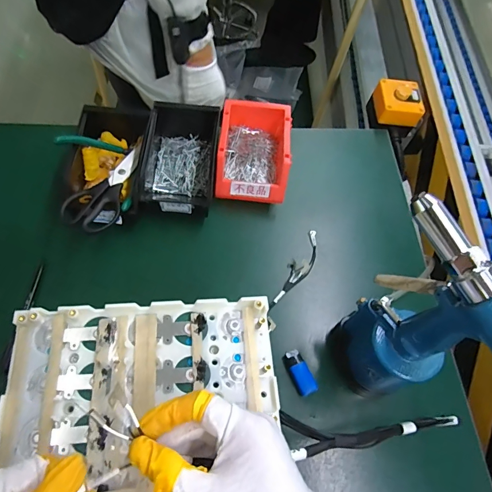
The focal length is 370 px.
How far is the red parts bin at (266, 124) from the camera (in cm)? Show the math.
Edge pixels: (253, 101), (253, 201)
True span ≈ 16.1 cm
Span in pixels = 201 - 101 = 100 px
Depth = focal length * true span / span in pixels = 370 * 16.1 / 100 = 59.6 cm
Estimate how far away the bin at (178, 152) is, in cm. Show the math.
Edge pixels: (182, 104), (171, 213)
True span ≈ 17.1 cm
Span in pixels = sqrt((182 - 171)^2 + (213 - 104)^2) = 110 px
Depth = focal length * true span / span in pixels = 370 * 17.1 / 110 = 57.5 cm
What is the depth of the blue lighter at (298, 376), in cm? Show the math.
Edge pixels: (288, 352), (311, 394)
True span ≈ 6.2 cm
Span in pixels = sqrt((311 - 288)^2 + (394 - 352)^2) = 48 px
Depth = focal length * true span / span in pixels = 370 * 6.2 / 48 = 47.8 cm
